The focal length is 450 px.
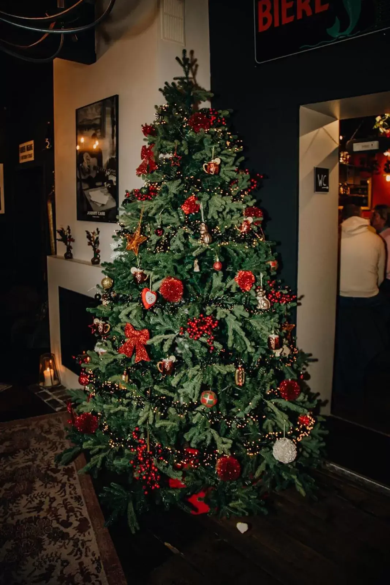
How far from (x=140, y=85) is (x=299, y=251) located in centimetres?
177

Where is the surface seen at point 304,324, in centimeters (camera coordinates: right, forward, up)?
(84, 343, -25)

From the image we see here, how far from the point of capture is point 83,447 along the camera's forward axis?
2.94 m

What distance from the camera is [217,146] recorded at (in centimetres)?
284

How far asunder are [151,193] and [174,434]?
1.51 meters

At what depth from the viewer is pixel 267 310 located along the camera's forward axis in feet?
9.24

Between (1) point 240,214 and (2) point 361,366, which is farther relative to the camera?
(2) point 361,366

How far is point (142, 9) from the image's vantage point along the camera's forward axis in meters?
3.42

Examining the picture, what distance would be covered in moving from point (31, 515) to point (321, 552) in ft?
5.53

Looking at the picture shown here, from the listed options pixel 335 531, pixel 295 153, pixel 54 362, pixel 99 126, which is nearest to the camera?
pixel 335 531

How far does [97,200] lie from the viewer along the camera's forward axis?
401 cm

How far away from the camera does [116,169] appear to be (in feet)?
12.3

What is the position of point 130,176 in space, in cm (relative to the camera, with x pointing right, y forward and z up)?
(-52, 362, 94)

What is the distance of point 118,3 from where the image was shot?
12.1ft

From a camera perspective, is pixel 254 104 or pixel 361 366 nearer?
pixel 254 104

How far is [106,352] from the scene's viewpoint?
290 cm

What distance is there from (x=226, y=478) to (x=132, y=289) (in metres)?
1.26

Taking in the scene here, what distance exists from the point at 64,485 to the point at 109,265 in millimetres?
1504

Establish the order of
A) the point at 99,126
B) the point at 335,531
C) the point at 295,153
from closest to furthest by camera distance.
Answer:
the point at 335,531 < the point at 295,153 < the point at 99,126

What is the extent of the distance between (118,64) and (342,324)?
3005mm

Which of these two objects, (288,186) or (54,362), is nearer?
(288,186)

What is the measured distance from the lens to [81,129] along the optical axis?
163 inches

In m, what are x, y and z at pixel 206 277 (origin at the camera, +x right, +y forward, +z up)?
(0.08, 2.94, 0.10)
